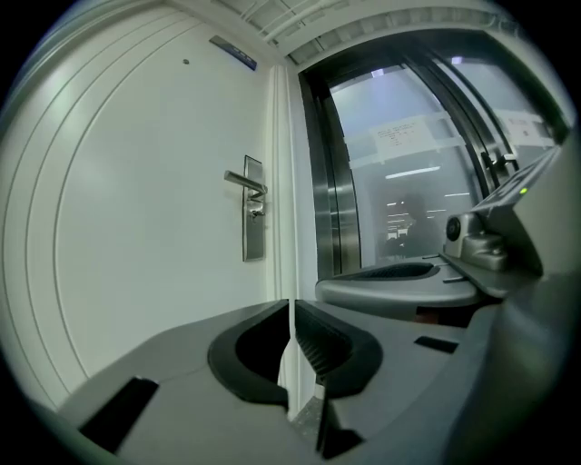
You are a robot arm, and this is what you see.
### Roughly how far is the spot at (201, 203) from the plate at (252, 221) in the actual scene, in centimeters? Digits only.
15.2

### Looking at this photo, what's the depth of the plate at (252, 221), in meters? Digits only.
0.397

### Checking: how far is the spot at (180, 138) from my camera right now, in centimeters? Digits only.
24.4

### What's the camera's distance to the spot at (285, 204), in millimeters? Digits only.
480

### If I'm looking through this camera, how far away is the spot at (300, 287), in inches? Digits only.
19.0

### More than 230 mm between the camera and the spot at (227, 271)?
yes

